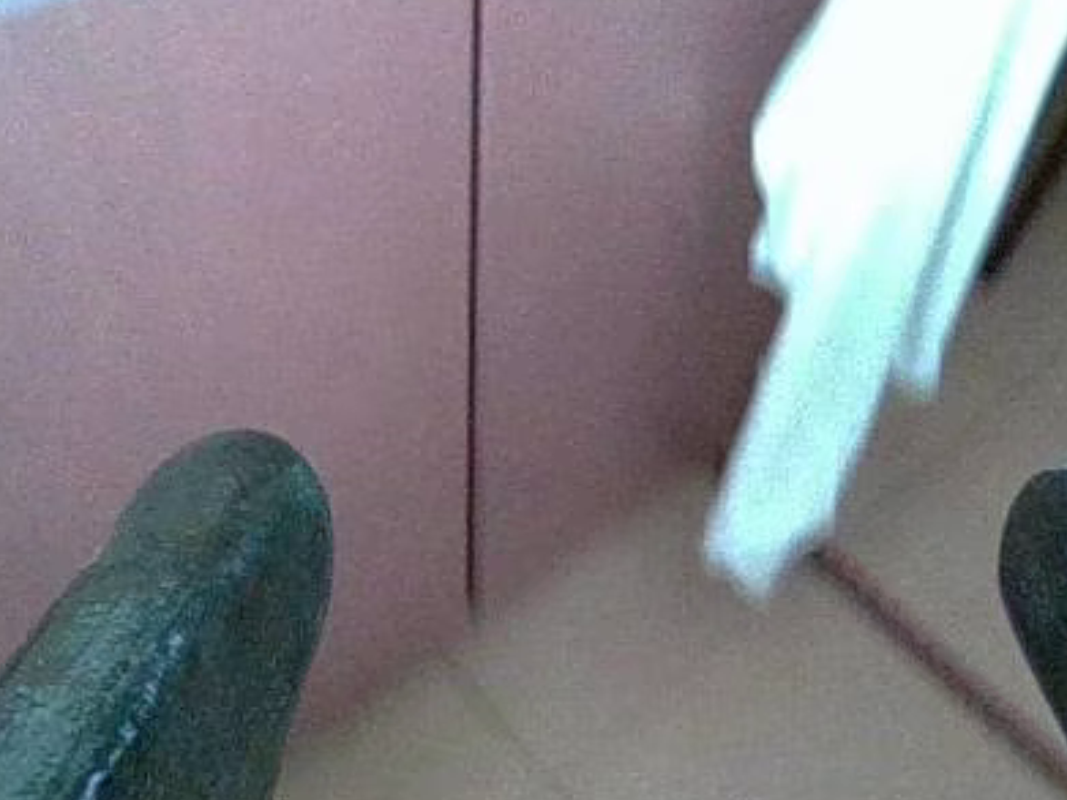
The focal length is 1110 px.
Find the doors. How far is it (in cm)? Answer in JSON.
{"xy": [353, 222], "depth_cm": 45.8}
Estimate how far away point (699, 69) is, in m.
0.555
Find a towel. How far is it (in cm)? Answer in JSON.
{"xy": [923, 170], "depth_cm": 54.0}
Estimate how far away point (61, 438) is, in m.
0.425
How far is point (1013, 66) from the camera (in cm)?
52.5
